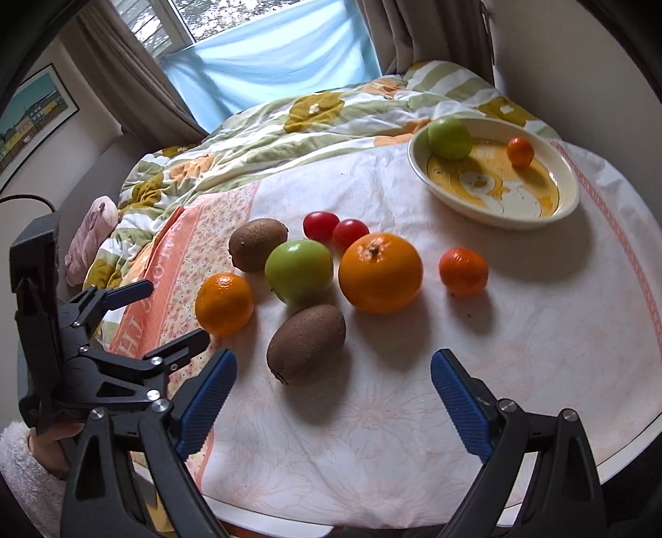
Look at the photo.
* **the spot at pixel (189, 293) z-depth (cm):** 27.5
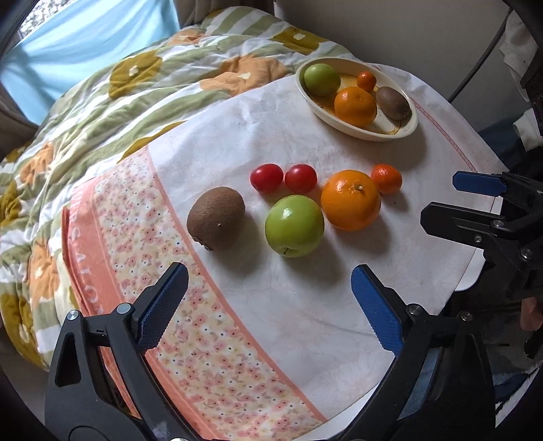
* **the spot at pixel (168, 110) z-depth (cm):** 50.1
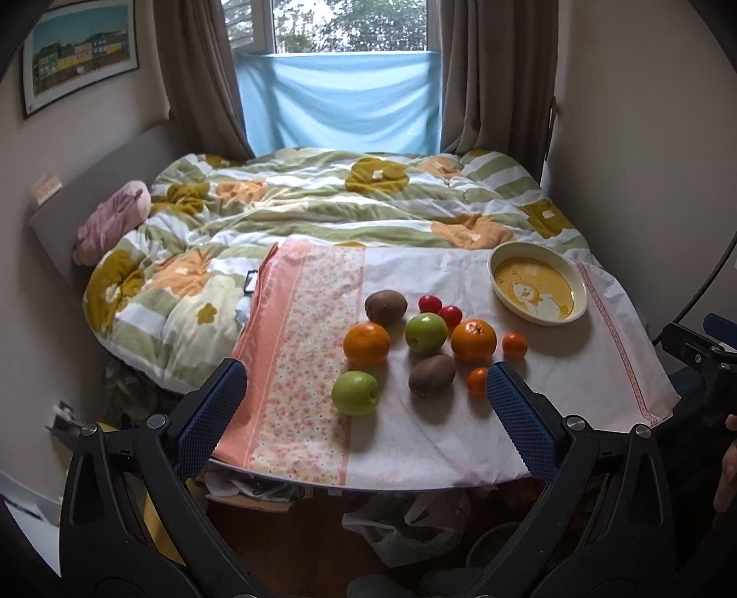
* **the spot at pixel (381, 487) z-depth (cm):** 23.7
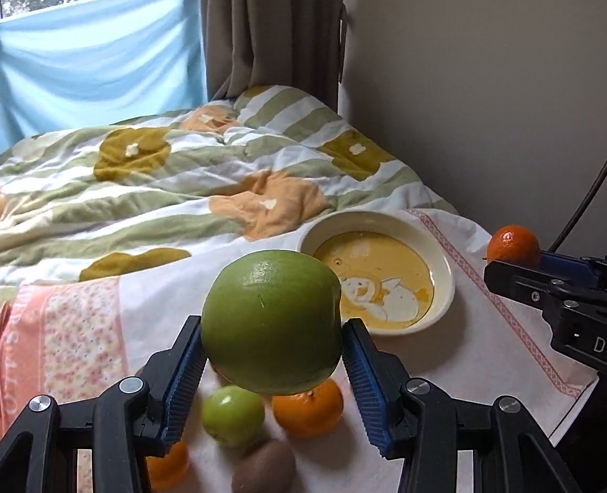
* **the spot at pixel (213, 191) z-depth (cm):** 79.9
